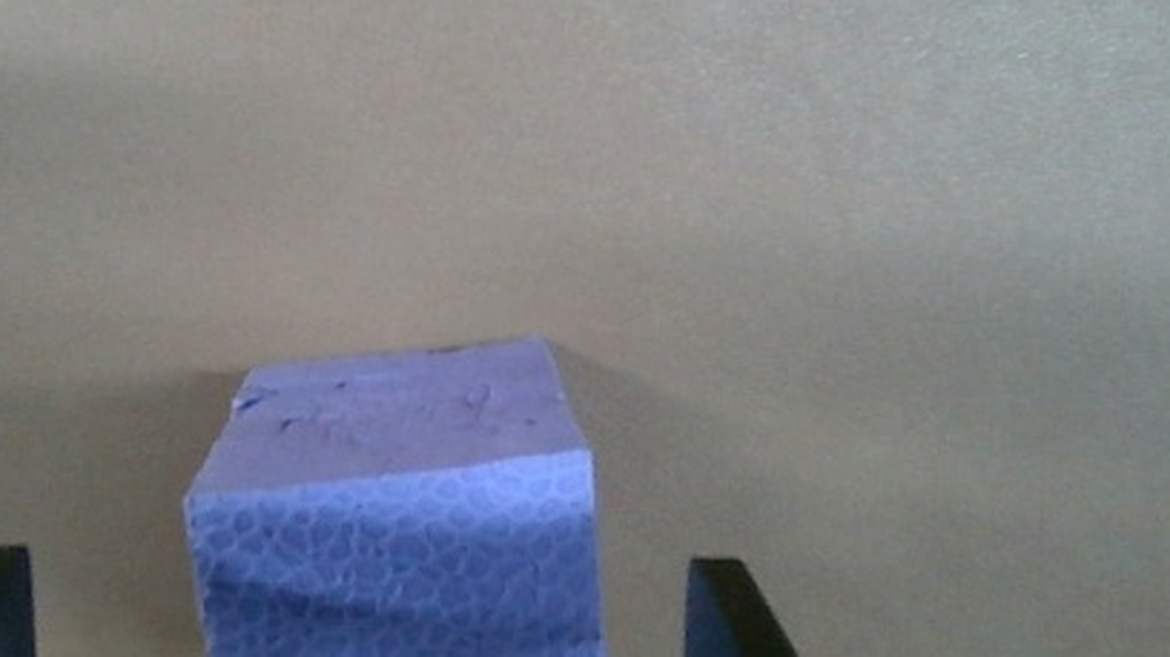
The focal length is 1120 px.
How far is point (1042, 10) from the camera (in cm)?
21.2
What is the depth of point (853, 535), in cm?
22.5
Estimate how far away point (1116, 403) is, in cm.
22.3
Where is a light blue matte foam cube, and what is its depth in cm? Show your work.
Position in the image: (385, 509)
Opposite edges: (200, 620), (597, 576)
Span in pixels = √((597 - 200)² + (620 - 576)²) = 399 px
Actual span ≈ 5.7 cm
Depth = focal length · actual span / span in pixels = 1120 · 5.7 / 399 = 16.0 cm
